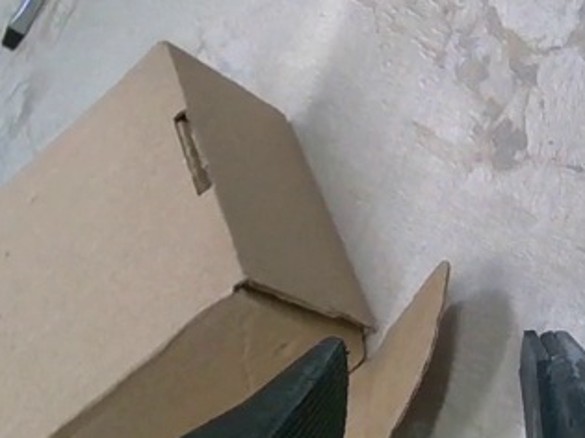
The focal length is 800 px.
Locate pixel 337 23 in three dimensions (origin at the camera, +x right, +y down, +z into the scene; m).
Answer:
(0.016, -0.068, 0.281)

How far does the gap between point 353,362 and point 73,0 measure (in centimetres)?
26.3

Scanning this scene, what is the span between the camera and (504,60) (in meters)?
0.228

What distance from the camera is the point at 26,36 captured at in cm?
41.8

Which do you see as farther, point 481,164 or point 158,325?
point 481,164

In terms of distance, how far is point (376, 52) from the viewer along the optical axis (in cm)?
26.3

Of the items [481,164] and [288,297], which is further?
[481,164]

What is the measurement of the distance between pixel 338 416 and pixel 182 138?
102 millimetres

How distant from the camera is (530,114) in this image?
0.704ft

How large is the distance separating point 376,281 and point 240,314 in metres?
0.051

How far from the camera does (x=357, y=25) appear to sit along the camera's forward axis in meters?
0.273

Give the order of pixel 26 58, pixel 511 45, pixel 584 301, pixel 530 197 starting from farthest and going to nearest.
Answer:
1. pixel 26 58
2. pixel 511 45
3. pixel 530 197
4. pixel 584 301

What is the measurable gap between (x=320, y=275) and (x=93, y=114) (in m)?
0.086

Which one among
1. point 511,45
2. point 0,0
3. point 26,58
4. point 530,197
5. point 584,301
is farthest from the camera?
point 0,0

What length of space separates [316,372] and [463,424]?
0.265ft

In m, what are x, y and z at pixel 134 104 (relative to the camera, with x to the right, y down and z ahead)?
(-0.042, -0.032, 0.238)

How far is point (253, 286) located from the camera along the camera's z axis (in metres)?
0.188

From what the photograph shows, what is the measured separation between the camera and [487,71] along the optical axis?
0.753ft

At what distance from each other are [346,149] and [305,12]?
0.220 ft

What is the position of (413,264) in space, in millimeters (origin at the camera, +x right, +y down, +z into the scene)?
(34, 13, 221)

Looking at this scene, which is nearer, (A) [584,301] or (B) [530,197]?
(A) [584,301]

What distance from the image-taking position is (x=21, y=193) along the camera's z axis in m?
0.258

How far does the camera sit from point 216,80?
9.75 inches
